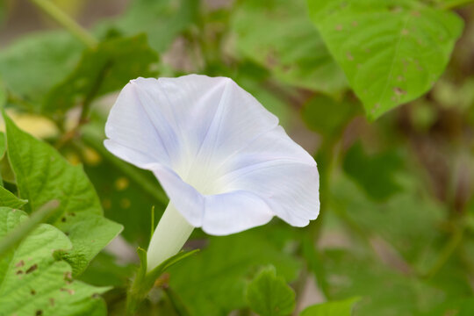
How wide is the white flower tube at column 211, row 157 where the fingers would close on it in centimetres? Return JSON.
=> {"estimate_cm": 5.3}
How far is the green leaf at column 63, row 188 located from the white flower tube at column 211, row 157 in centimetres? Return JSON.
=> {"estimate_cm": 3.8}
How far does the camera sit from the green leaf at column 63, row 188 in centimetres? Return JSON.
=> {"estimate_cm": 21.4}
